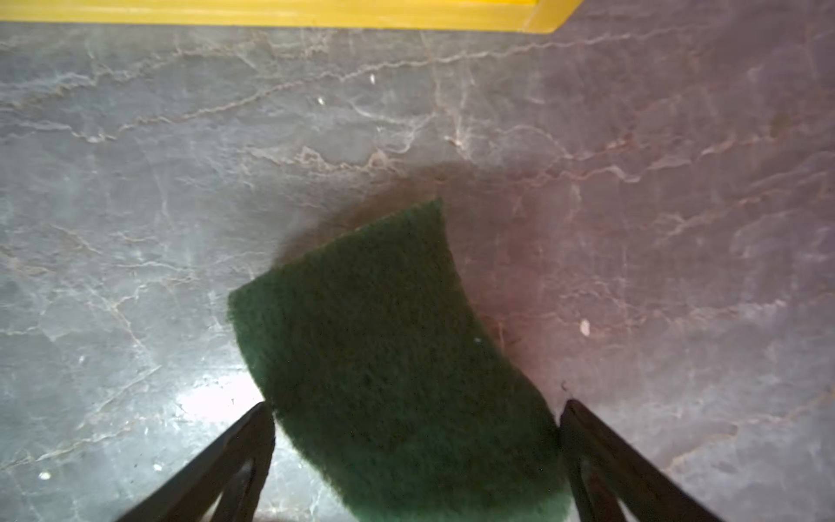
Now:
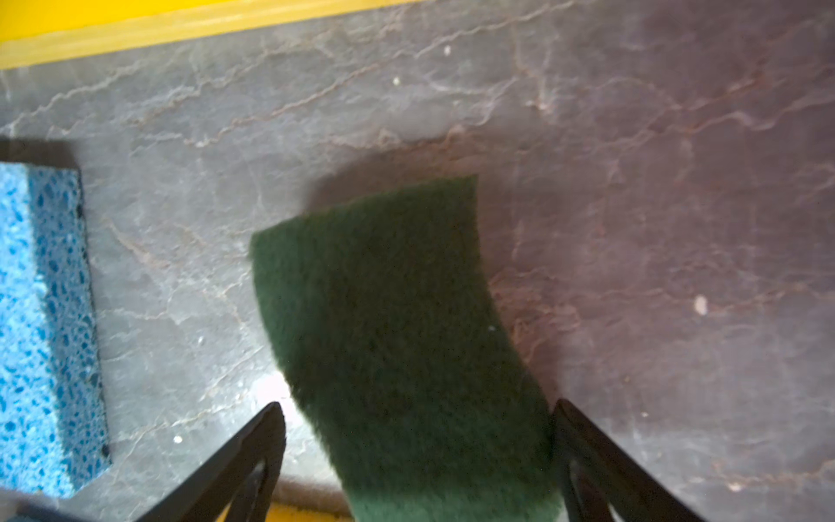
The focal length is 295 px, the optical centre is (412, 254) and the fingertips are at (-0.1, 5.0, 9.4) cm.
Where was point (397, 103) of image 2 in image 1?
[321, 123]
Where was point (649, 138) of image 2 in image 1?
[546, 180]
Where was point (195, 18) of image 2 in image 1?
[94, 4]
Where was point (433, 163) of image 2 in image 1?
[355, 184]
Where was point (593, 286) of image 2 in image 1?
[499, 309]
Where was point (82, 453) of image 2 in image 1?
out of view
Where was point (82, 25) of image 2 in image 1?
out of view
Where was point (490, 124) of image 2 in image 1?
[411, 153]
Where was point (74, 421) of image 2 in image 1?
out of view
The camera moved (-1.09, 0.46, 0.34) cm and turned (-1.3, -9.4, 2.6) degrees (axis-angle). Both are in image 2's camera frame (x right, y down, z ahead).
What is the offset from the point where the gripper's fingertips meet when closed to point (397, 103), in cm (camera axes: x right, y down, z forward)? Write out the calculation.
Match in image 1: (321, 123)
Lens distortion: small
With the camera's turn undone = (321, 123) rotated by (1.3, 9.4, -2.6) degrees = (365, 123)
Shift in x = 365 - 397 = -32 px
Pixels from centre = 365 - 412 = -47 px
Depth = (focal length × move right - pixels from centre × move ahead) / shift = (295 × (-1.09) - (-47) × 0.34) / (-32) = (-321.55 - (-15.98)) / (-32) = -305.57 / (-32) = 9.5 cm
Right of the camera ≈ -0.5 cm
Down from the camera ≈ -4.6 cm
From the fingertips = (right, down, depth) - fingertips = (-0.5, -4.6, 9.5) - (-0.1, 5.0, 9.4) = (-0.4, -9.6, 0.1) cm
Between the fingers? no
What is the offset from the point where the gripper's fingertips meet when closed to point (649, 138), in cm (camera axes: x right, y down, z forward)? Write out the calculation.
Match in image 1: (546, 180)
Lens distortion: small
With the camera's turn undone = (546, 180) rotated by (1.3, 9.4, -2.6) degrees = (607, 158)
Shift in x = 607 - 649 = -42 px
Pixels from centre = 607 - 412 = 195 px
Depth = (focal length × move right - pixels from centre × move ahead) / shift = (295 × (-1.09) - 195 × 0.34) / (-42) = (-321.55 - 66.3) / (-42) = -387.85 / (-42) = 9.2 cm
Right of the camera ≈ 7.5 cm
Down from the camera ≈ -3.4 cm
From the fingertips = (right, down, depth) - fingertips = (7.5, -3.4, 9.2) - (-0.1, 5.0, 9.4) = (7.6, -8.4, -0.2) cm
Between the fingers? no
